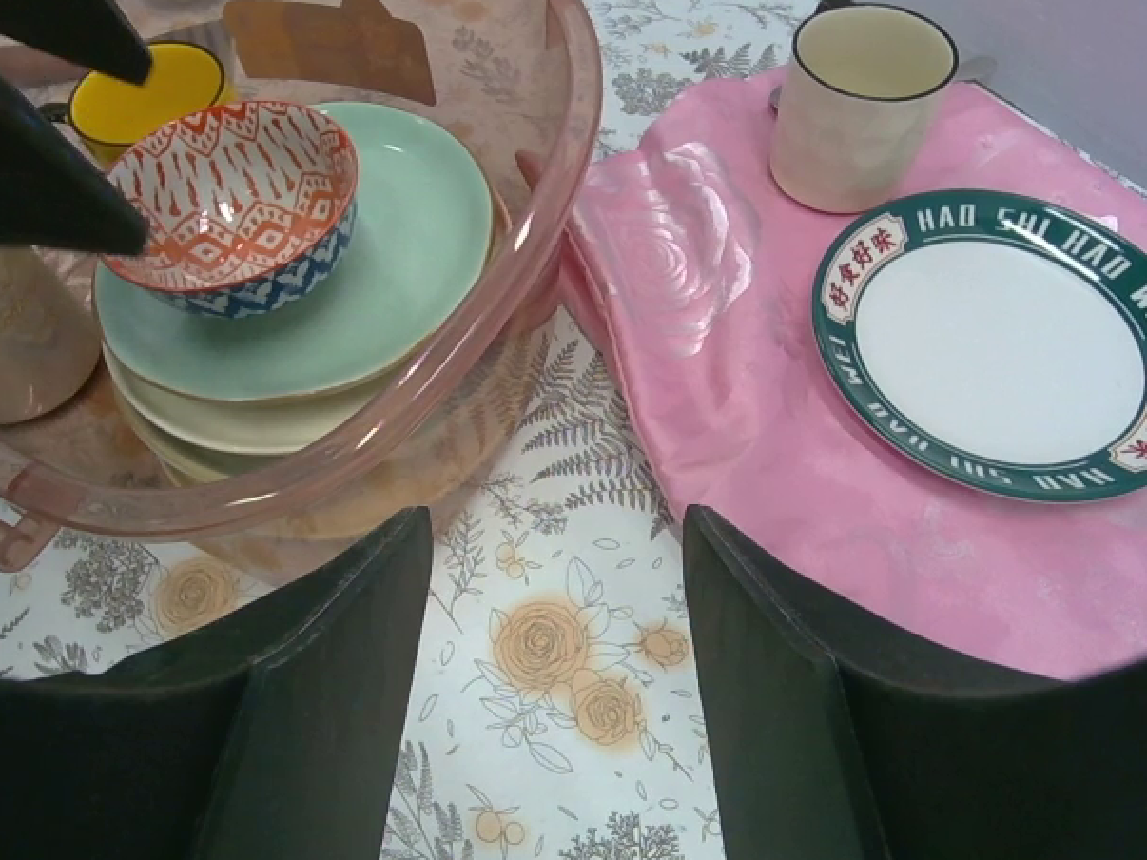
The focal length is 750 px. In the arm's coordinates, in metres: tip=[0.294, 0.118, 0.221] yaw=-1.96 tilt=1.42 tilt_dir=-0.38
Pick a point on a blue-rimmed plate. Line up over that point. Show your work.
Blue-rimmed plate: at (999, 345)
Spot straight below the gripper: (575, 720)
Offset right in the image ≈ 0.230 m
Offset up in the image ≈ 0.186 m
Image right, in the arm's axes = (cos(yaw), sin(yaw)) = (cos(-1.96), sin(-1.96)) = (-0.379, -0.925)
Image up, in the arm's axes = (-sin(yaw), cos(yaw)) = (0.925, -0.379)
Move = offset right * image right + offset up * image up = 0.230 * (-0.379, -0.925) + 0.186 * (0.925, -0.379) = (0.085, -0.283) m
New position = tip + move = (0.294, 0.118) + (0.085, -0.283) = (0.379, -0.165) m
Length of the move = sqrt(0.085^2 + (-0.283)^2) = 0.295 m
Already lined up (within 0.02 m)? 0.295 >= 0.02, so no
